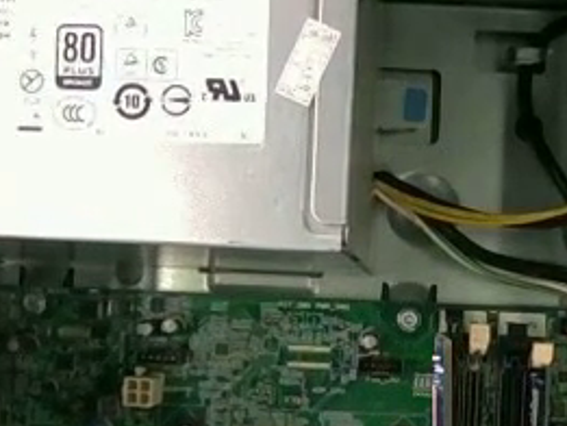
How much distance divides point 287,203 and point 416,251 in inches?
5.96

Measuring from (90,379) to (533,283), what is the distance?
0.521 feet

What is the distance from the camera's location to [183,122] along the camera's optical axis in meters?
0.167

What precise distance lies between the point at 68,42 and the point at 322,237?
6.0 cm

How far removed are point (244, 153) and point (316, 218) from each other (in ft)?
0.059

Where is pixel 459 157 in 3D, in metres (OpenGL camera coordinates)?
(0.063, 0.020, -0.310)

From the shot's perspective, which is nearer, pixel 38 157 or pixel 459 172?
pixel 38 157

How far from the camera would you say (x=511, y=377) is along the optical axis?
0.926 feet

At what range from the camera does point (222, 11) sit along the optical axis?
0.168 m

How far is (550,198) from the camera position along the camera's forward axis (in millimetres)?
303

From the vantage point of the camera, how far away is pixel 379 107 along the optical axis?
12.41 inches

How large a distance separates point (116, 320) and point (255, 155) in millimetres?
162

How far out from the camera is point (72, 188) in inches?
6.66

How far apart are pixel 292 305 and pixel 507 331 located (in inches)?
2.97

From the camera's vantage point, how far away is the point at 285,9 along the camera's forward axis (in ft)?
0.547

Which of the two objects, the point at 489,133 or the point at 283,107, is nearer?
the point at 283,107

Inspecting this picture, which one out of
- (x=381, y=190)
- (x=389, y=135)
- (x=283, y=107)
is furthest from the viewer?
(x=389, y=135)

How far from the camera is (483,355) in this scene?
28.2 cm

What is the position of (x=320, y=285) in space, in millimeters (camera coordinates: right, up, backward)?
(13, -26, -306)

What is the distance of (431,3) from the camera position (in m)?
0.320

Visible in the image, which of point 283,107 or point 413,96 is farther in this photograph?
point 413,96

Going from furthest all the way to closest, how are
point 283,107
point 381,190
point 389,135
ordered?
point 389,135, point 381,190, point 283,107

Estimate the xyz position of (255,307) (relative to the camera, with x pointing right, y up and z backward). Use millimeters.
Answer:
(-9, -33, -305)
